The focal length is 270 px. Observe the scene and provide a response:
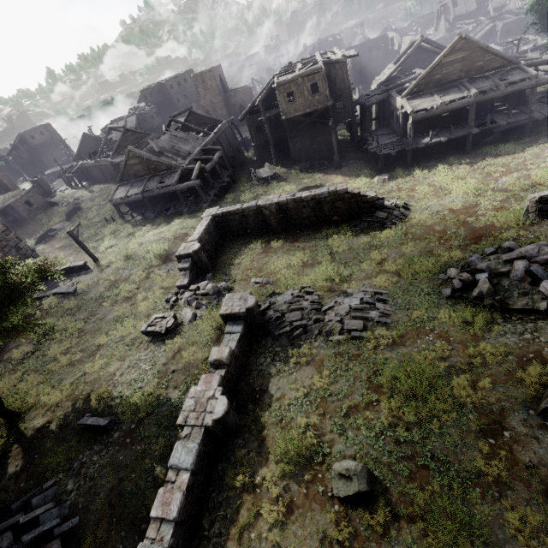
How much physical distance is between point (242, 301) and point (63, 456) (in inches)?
348

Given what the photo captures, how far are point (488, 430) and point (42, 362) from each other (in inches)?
787

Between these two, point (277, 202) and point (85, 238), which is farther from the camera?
point (85, 238)

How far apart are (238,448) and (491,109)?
103 feet

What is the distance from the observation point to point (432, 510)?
5961 millimetres

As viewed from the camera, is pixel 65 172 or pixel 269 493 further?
pixel 65 172

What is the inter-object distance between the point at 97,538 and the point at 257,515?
4.89 meters

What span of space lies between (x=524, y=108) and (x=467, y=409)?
27265 millimetres

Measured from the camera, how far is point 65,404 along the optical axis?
480 inches

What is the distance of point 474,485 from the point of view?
6.27 meters

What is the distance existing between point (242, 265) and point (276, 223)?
423 cm

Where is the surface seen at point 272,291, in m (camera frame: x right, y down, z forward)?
(-0.07, 0.95, 14.83)

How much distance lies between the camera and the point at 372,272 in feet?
47.0

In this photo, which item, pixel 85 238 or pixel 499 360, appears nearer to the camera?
pixel 499 360

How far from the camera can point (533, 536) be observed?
5.32 metres

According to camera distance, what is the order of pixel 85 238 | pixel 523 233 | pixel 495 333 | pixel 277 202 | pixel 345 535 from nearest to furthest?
pixel 345 535, pixel 495 333, pixel 523 233, pixel 277 202, pixel 85 238

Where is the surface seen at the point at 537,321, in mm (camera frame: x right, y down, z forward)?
(8431, 1522, 8773)

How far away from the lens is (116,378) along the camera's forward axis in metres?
12.7

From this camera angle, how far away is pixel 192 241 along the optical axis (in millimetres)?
18547

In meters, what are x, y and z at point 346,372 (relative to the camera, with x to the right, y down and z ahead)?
(2.61, 3.56, 9.88)

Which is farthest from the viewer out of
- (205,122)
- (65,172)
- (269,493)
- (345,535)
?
(65,172)

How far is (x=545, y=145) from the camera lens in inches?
764

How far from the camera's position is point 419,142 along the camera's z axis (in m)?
23.7
